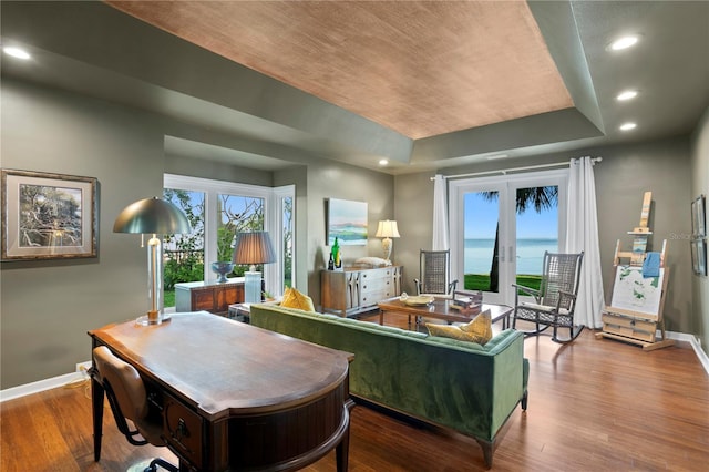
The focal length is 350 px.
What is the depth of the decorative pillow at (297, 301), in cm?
311.3
